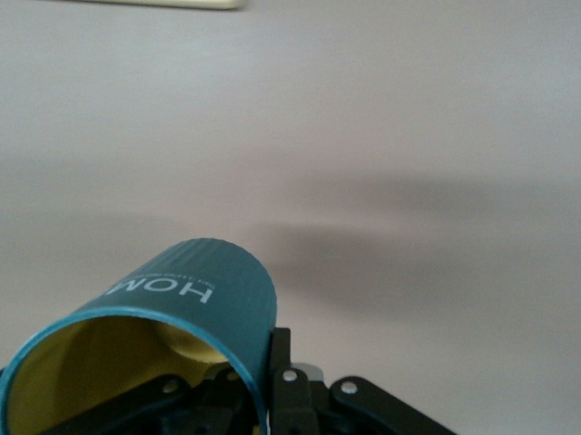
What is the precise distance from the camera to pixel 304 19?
280mm

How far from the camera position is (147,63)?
0.30m

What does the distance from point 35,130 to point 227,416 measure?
0.33 meters

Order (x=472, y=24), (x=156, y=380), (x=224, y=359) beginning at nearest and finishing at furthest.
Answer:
(x=156, y=380) < (x=224, y=359) < (x=472, y=24)

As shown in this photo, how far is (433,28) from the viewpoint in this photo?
27.5cm

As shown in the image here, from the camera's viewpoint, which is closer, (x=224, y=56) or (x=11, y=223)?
(x=224, y=56)

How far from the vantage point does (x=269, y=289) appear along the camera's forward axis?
0.16 metres

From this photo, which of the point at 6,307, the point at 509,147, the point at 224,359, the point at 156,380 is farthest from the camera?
the point at 6,307

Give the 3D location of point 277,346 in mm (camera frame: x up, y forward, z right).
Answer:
(-50, 140, -5)

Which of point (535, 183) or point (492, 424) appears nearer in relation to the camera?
point (535, 183)

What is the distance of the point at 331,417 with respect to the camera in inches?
4.18

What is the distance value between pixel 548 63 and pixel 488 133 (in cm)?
6.5

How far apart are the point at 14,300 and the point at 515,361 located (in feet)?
1.69

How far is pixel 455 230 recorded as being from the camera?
0.32 meters

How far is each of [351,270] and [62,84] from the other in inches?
11.84

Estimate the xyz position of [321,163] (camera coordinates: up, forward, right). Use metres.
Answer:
(0.047, 0.312, 0.027)

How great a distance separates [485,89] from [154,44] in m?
0.27

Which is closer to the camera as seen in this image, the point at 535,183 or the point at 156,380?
the point at 156,380

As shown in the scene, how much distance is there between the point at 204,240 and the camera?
0.563 feet

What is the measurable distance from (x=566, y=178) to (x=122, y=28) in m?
0.39

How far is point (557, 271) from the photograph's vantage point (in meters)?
0.33

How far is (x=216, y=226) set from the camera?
33.4cm

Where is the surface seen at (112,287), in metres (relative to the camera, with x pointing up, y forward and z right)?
(-0.024, 0.124, -0.061)
